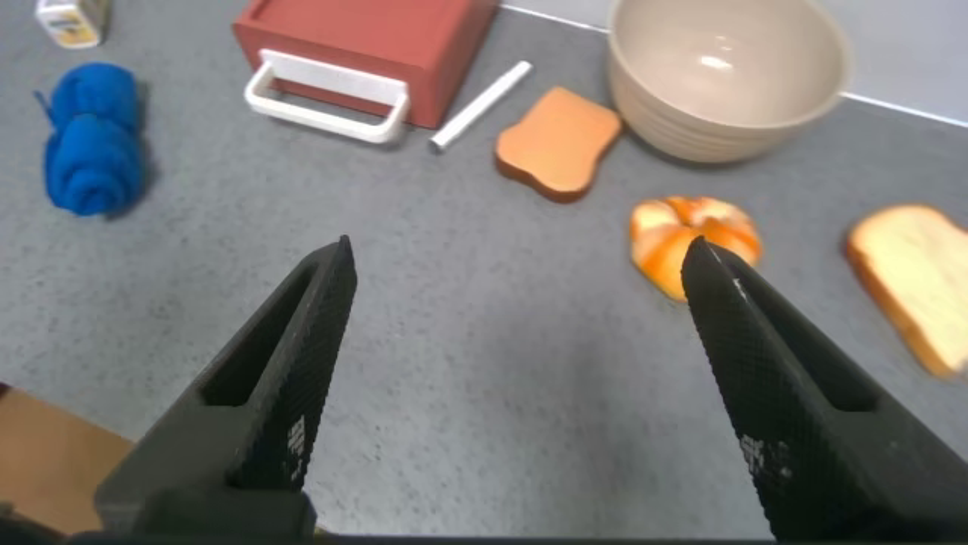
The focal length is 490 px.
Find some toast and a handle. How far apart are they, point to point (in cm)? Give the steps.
Toast: at (905, 242), depth: about 41.1 cm
Handle: at (381, 90), depth: about 44.8 cm
Gap across the image: about 47.1 cm
Depth gap = 44.8 - 41.1 = 3.7 cm
Total distance = sqrt(gap across the image^2 + depth gap^2) = sqrt(47.1^2 + 3.7^2) = 47.2 cm
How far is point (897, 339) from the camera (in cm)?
39.2
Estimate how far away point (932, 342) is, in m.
0.372
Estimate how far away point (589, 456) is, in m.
0.354
